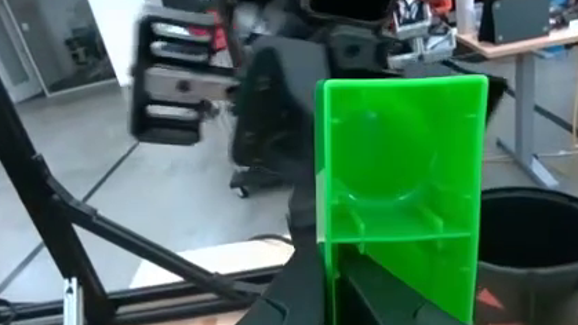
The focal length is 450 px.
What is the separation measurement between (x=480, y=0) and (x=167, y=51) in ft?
7.364

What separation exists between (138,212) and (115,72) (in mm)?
3000

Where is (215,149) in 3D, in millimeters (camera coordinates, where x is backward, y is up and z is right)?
(-3718, 105, -609)

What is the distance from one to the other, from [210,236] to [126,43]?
359.6 cm

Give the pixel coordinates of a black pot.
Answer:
(545, 259)

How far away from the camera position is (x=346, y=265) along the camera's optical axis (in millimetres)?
89

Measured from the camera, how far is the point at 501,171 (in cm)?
249.5

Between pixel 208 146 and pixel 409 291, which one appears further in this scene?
pixel 208 146

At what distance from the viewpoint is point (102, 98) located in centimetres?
563.3

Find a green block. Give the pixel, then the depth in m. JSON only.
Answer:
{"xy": [402, 197], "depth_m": 0.094}

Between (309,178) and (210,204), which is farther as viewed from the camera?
(210,204)

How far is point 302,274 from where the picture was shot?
0.084 m

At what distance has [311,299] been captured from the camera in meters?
0.073

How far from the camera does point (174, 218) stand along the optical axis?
2.720 metres

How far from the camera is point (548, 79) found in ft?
11.510

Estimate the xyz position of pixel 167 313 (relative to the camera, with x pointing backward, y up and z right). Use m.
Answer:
(-0.663, -0.230, -0.185)

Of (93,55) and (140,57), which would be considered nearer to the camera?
(140,57)

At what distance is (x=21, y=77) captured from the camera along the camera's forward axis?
210.53 inches

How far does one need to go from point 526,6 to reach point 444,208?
2.189m
